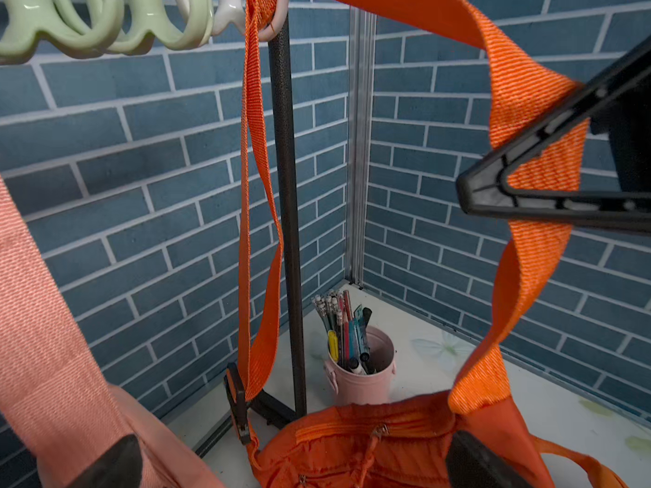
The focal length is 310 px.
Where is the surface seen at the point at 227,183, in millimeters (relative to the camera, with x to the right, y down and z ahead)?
(-149, -84, 457)

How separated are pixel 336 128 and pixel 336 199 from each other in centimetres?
13.9

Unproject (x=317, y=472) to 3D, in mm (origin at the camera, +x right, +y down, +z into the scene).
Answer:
(-8, 189, 268)

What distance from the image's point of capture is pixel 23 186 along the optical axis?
0.891 feet

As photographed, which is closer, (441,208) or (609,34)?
(609,34)

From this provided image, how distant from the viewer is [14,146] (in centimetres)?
26.1

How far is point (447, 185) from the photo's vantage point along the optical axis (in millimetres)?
584

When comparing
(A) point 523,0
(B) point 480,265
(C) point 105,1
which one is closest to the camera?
(C) point 105,1

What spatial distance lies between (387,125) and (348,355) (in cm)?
41.1

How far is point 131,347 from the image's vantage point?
0.402 m

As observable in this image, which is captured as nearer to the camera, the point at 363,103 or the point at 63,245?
the point at 63,245

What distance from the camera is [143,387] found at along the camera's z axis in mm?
434

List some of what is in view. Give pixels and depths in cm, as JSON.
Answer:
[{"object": "bag", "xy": [365, 461], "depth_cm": 24.7}, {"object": "webbing", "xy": [533, 106], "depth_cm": 12.1}]

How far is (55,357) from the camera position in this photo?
0.450ft

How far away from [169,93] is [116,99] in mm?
59

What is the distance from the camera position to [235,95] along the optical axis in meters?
0.429

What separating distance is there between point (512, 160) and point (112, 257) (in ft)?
1.308

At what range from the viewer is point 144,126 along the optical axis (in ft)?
1.135
